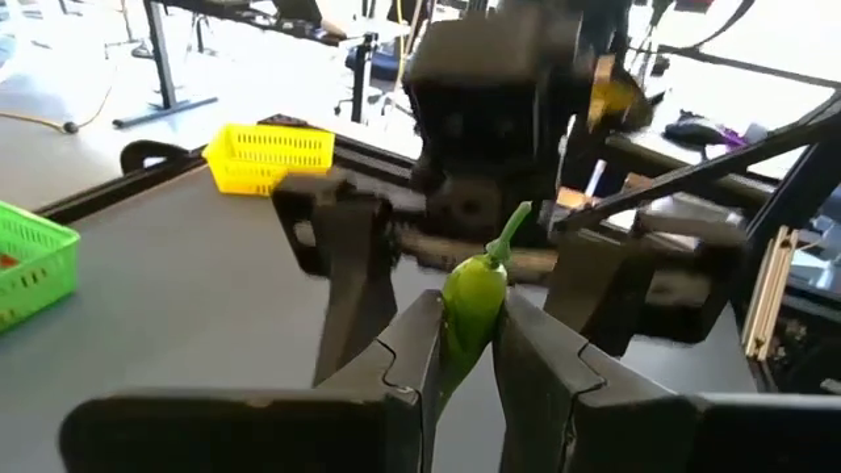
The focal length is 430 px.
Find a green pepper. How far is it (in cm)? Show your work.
Pixel: (477, 280)
Edges: (443, 295), (498, 313)
Apparent span = sqrt((498 - 443)^2 + (313 - 295)^2) = 58 px
Real span ≈ 1.3 cm
Depth = focal length * real span / apparent span = 430 * 1.3 / 58 = 9.6 cm
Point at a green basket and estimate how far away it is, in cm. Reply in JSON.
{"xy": [36, 241], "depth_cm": 37.3}
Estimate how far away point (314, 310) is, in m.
0.41
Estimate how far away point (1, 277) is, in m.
0.32
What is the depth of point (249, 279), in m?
0.43
